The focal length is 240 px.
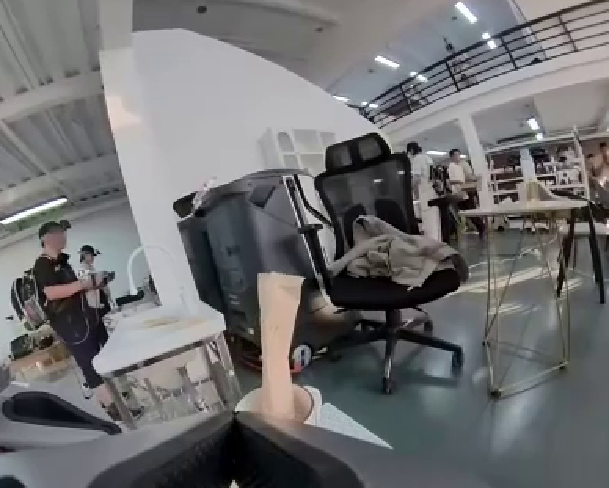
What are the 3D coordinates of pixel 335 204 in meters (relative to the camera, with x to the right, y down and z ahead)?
(0.170, -0.217, 1.366)

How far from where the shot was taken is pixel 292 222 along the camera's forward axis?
1.244 meters

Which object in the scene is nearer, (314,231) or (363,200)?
(314,231)

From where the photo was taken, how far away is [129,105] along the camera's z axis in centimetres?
122.6

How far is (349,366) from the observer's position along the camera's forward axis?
114.0 centimetres

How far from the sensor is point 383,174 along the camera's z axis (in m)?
1.327

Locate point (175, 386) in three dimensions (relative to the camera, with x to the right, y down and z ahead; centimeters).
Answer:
(-84.3, 94.5, 123.0)

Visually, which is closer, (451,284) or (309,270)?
(451,284)

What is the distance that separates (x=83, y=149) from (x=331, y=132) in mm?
3280

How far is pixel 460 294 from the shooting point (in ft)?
6.004

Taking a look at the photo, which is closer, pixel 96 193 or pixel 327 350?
pixel 327 350

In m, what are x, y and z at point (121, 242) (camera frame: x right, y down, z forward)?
(-3.157, -0.174, 3.424)

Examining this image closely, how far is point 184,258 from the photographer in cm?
131.8

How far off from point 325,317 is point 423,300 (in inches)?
23.50

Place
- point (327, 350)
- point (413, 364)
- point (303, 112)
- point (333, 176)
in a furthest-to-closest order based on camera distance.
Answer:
1. point (303, 112)
2. point (333, 176)
3. point (327, 350)
4. point (413, 364)

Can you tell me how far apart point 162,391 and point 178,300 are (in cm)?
65.2

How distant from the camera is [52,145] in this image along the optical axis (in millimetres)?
1848

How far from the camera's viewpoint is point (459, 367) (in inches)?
37.77

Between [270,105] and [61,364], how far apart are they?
4571 mm

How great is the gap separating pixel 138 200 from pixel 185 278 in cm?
56.2

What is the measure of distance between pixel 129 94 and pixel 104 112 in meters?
1.351

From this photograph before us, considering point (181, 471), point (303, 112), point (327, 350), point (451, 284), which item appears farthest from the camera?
point (303, 112)

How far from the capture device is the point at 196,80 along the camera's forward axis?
2314 mm
